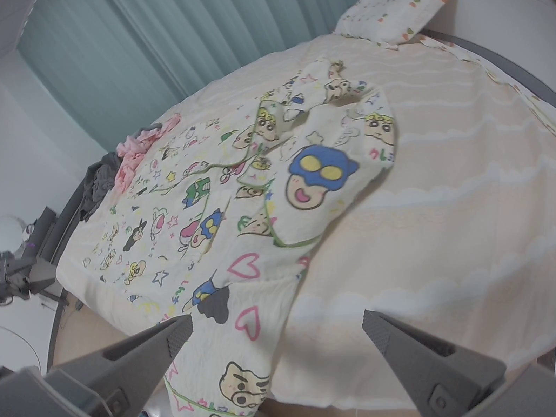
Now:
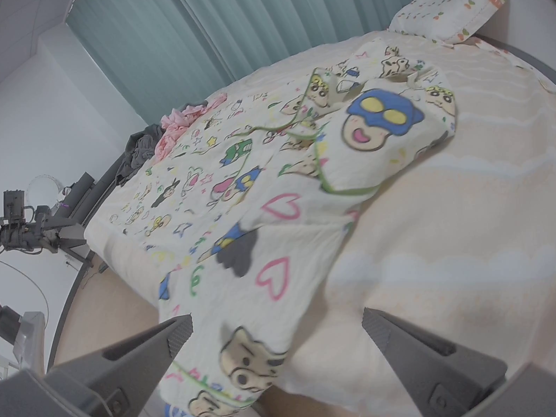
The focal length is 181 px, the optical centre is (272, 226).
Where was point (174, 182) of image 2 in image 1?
[141, 223]
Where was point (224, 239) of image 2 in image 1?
[202, 293]
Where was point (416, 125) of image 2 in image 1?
[351, 176]
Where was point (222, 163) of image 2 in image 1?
[184, 204]
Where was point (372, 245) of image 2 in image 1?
[320, 286]
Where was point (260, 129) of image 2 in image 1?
[216, 167]
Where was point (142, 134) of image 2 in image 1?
[99, 164]
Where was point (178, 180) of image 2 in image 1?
[144, 221]
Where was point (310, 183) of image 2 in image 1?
[264, 241]
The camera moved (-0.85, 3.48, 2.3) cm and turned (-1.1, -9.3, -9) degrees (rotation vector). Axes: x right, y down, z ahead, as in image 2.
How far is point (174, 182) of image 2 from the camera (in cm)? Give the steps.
Match in image 1: (141, 223)
Lens distortion: too large to triangulate
Depth ~ 28.8 cm
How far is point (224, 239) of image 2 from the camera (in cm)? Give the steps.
Match in image 1: (202, 293)
Lens distortion: too large to triangulate
Depth ~ 12.2 cm
